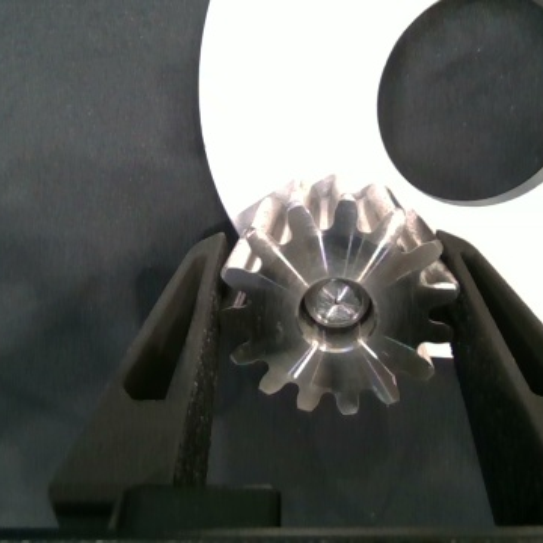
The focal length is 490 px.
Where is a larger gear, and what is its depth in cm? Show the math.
Location: (341, 279)
Endpoints: (224, 278), (432, 312)
Size in pixels = sqrt((432 - 224)^2 + (312 - 278)^2) = 211 px
Real size: about 4.4 cm
Distance from the camera = focal length * real size / size in pixels = 490 * 4.4 / 211 = 10.2 cm
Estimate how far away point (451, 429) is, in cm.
15.5
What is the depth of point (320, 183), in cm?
11.9
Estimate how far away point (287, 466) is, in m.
0.164
